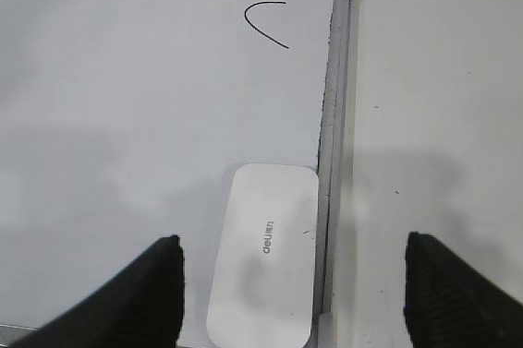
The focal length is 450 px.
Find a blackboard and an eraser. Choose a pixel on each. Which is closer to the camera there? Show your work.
Blackboard: at (334, 102), depth ≈ 40.7 cm
Eraser: at (263, 258), depth ≈ 27.8 cm
Depths: 27.8 < 40.7
Closer: eraser
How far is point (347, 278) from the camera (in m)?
0.318
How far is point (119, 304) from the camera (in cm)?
8.4
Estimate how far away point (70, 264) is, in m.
0.307
